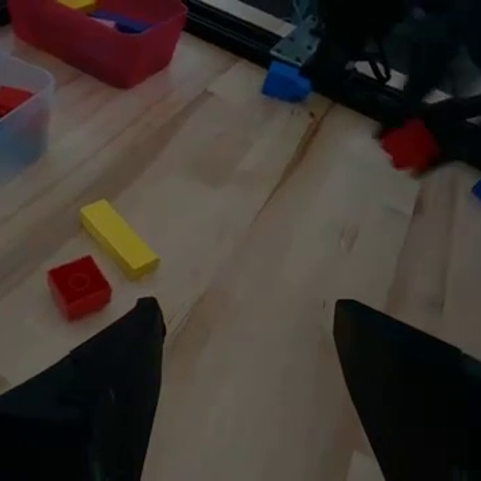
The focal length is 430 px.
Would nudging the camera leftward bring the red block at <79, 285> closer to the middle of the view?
yes
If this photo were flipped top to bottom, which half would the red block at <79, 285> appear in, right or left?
left
